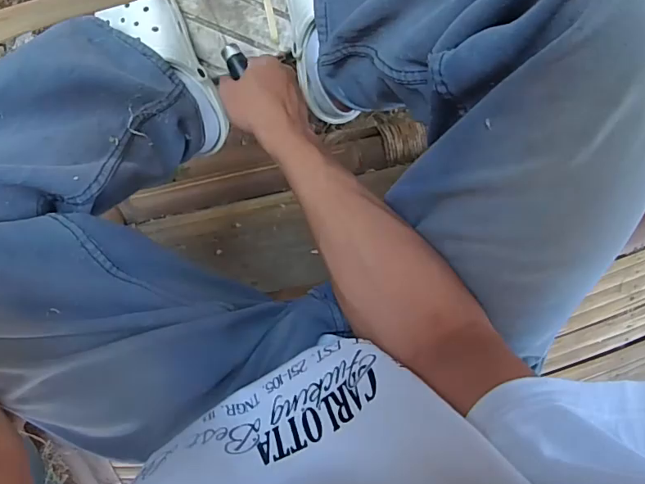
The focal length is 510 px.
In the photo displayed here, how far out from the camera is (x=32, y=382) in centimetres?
26.0

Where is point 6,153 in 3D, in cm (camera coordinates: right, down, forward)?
(-22.2, -6.1, 30.3)

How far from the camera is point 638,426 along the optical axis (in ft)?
0.726

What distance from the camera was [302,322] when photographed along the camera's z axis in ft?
1.211

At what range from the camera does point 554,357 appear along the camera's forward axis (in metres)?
0.551

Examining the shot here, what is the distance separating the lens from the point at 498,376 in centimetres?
24.8

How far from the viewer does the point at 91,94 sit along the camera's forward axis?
0.399m

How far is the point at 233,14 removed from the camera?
1.863ft

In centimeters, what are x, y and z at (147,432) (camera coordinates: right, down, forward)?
(-11.5, 13.6, 32.1)

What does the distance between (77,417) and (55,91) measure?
0.264 meters

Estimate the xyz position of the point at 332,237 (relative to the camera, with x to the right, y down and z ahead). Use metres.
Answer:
(0.007, -0.003, 0.360)

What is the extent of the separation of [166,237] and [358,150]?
0.369m

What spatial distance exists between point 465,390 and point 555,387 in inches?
1.92

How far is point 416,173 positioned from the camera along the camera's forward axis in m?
0.325

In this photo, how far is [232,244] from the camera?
2.935ft
